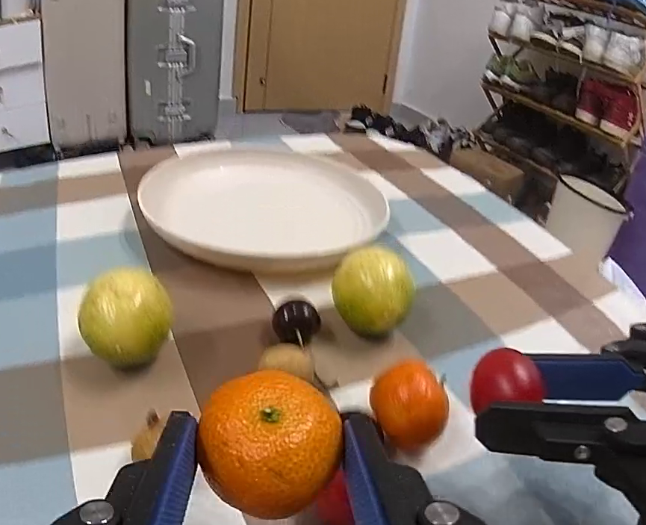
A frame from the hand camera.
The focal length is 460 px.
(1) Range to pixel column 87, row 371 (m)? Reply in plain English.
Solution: Looks like 0.21 meters.
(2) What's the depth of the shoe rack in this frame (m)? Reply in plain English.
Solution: It's 1.24 meters away.
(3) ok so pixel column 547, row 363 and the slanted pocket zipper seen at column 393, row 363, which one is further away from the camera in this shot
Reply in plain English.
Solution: I don't see a slanted pocket zipper.
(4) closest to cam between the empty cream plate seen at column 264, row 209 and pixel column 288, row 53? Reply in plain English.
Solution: The empty cream plate seen at column 264, row 209 is the nearer one.
